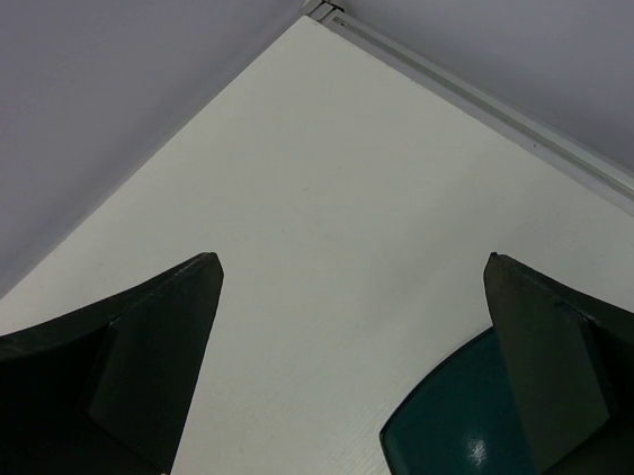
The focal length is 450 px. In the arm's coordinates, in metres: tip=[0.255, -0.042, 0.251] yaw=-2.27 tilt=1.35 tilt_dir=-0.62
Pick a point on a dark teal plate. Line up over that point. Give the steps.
Dark teal plate: at (457, 424)
Going straight down, the gripper lands at: (458, 359)
Offset right in the image ≈ -0.005 m
Offset up in the image ≈ -0.046 m
Image right, in the arm's axes = (cos(yaw), sin(yaw)) = (cos(-2.27), sin(-2.27)) = (-0.644, -0.765)
Image up, in the arm's axes = (-sin(yaw), cos(yaw)) = (0.765, -0.644)
Move = offset right × image right + offset up × image up = -0.005 × (-0.644, -0.765) + (-0.046) × (0.765, -0.644) = (-0.032, 0.033) m
Target = tip + move = (0.255, -0.042) + (-0.032, 0.033) = (0.223, -0.009) m
Length of the move = √((-0.032)² + 0.033²) = 0.046 m
Already lined up (within 0.02 m)? 0.046 ≥ 0.02, so no
